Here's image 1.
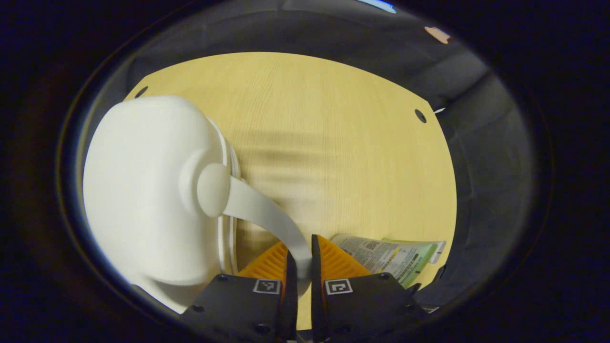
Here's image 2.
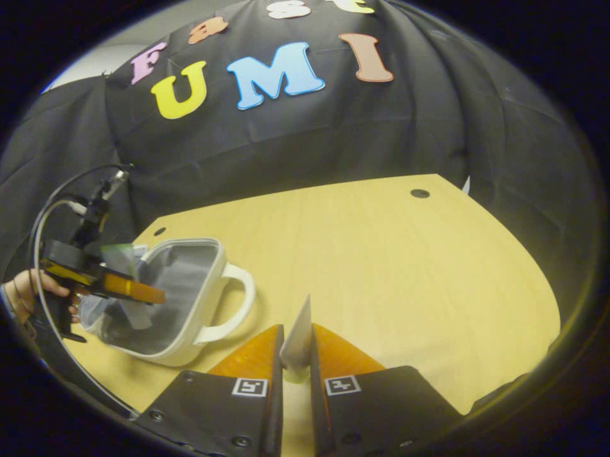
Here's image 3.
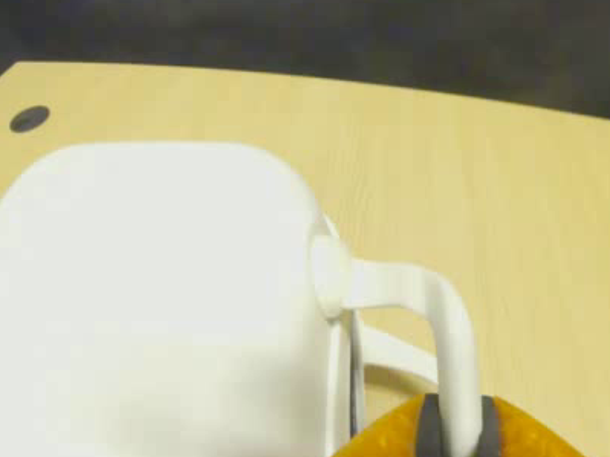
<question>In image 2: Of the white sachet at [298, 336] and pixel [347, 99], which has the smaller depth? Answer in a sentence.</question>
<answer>Between the white sachet at [298, 336] and pixel [347, 99], the one more in the foreground is the white sachet at [298, 336].</answer>
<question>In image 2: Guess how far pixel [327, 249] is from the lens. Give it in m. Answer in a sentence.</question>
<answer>Judging by eye, pixel [327, 249] is 0.398 m from the camera.</answer>
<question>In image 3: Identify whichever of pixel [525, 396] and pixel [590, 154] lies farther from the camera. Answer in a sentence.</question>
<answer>Checking pixel [525, 396] against pixel [590, 154], the farther from the camera turns out to be pixel [590, 154].</answer>
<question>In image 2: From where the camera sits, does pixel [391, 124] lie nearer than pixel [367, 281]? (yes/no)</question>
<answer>no</answer>
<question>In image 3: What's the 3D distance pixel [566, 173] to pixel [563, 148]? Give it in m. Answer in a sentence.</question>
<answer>Going straight from pixel [566, 173] to pixel [563, 148] covers 0.056 m.</answer>
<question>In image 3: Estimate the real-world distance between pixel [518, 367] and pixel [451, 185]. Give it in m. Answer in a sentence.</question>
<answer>Going straight from pixel [518, 367] to pixel [451, 185] covers 0.244 m.</answer>
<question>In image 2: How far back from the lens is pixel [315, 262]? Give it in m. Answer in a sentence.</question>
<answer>The camera depth at pixel [315, 262] is 0.370 m.</answer>
